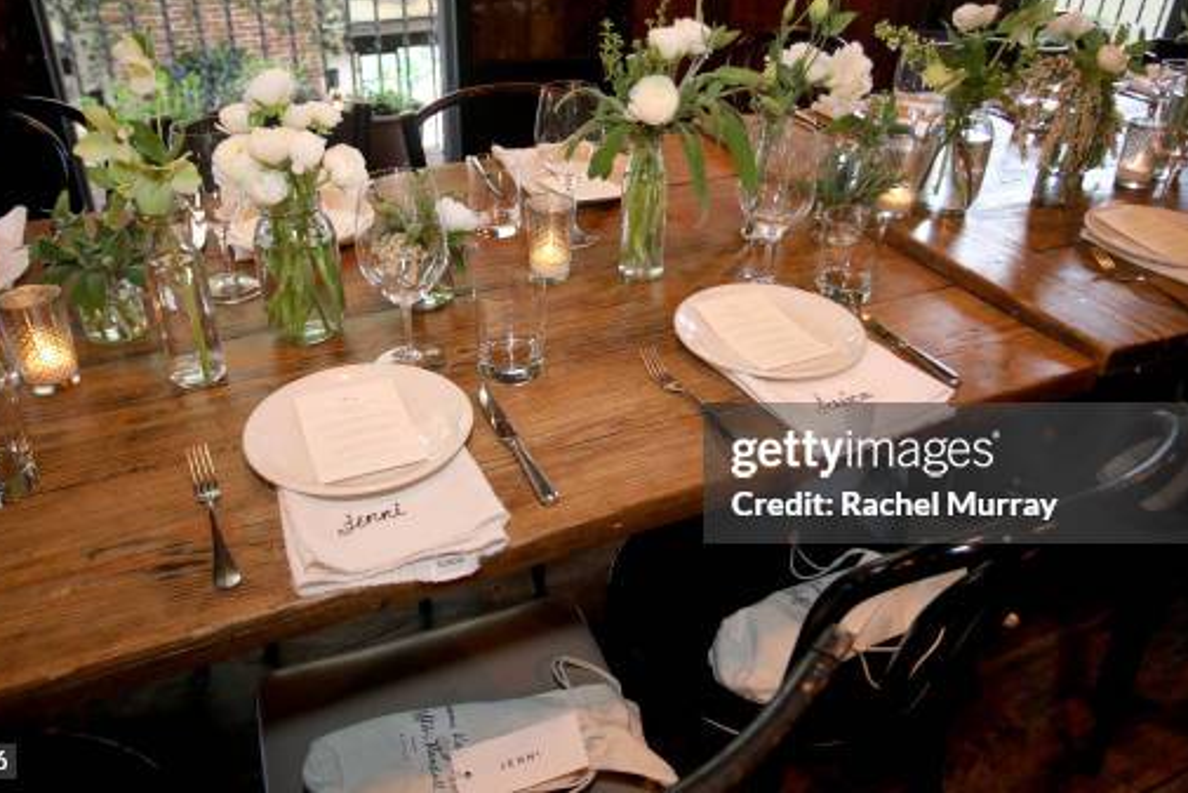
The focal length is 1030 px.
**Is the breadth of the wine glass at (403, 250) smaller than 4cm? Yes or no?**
No.

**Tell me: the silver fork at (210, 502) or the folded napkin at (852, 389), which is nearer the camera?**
The silver fork.

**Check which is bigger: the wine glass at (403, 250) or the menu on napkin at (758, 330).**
The wine glass.

